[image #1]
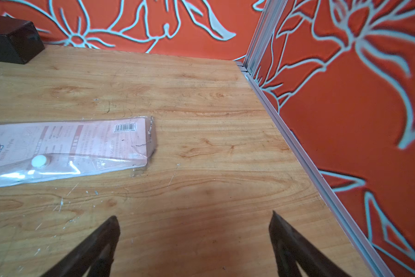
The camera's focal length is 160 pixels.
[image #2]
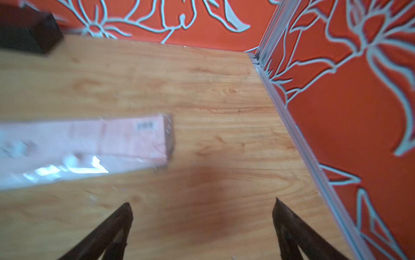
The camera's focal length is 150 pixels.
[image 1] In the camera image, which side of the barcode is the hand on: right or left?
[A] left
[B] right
B
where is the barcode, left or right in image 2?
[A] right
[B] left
B
